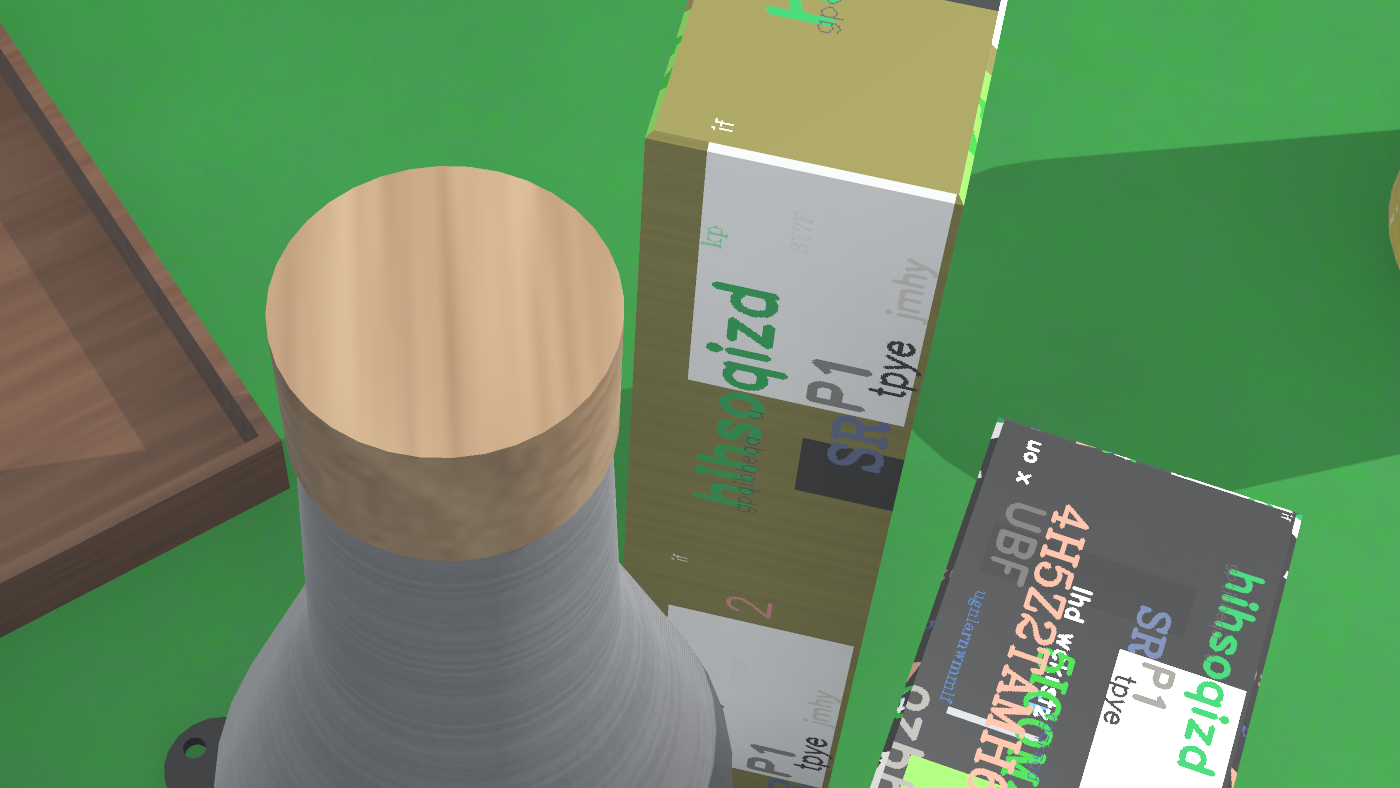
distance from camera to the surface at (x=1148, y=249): 50cm.
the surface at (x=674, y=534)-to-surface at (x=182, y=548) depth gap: 9cm.
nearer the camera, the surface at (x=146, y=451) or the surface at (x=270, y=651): The surface at (x=270, y=651).
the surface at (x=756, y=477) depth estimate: 34cm.
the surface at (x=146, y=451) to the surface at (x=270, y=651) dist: 20cm.
